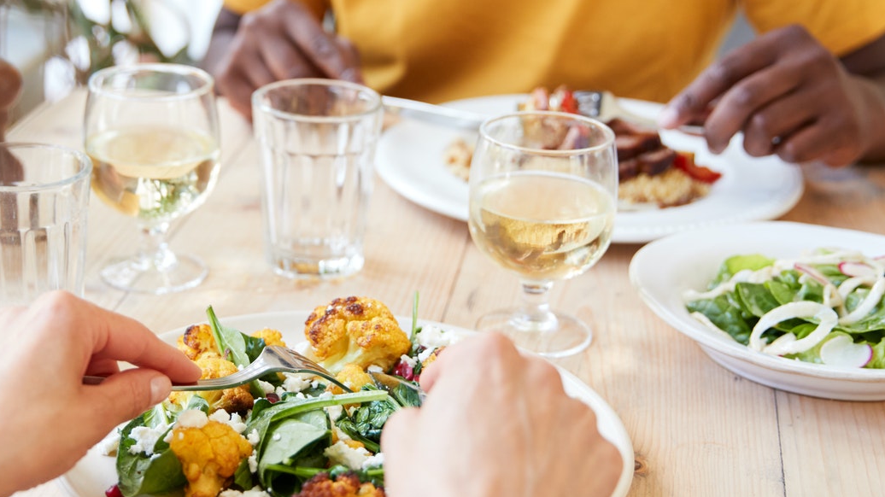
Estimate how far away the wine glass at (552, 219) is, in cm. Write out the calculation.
Edges: (548, 110), (535, 354)
Physical size across the view ≈ 20.1 cm
Size in the image = √((548 − 535)² + (354 − 110)²) = 244 px
Focal length ≈ 1290 px
Distance = focal length × physical size / size in the image = 1290 × 20.1 / 244 = 106.3 cm
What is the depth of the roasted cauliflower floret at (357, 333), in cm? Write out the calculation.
Edges: (305, 333), (407, 334)
Physical size across the view ≈ 7.5 cm
Size in the image = √((407 − 305)² + (334 − 333)²) = 102 px
Distance = focal length × physical size / size in the image = 1290 × 7.5 / 102 = 94.9 cm
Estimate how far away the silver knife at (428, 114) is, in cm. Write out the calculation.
Edges: (382, 104), (481, 123)
Physical size across the view ≈ 12.2 cm
Size in the image = √((481 − 382)² + (123 − 104)²) = 101 px
Distance = focal length × physical size / size in the image = 1290 × 12.2 / 101 = 155.8 cm
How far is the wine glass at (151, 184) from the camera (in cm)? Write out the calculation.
Edges: (153, 64), (153, 294)
Physical size across the view ≈ 22.0 cm
Size in the image = 294 − 64 = 230 px
Distance = focal length × physical size / size in the image = 1290 × 22.0 / 230 = 123.4 cm
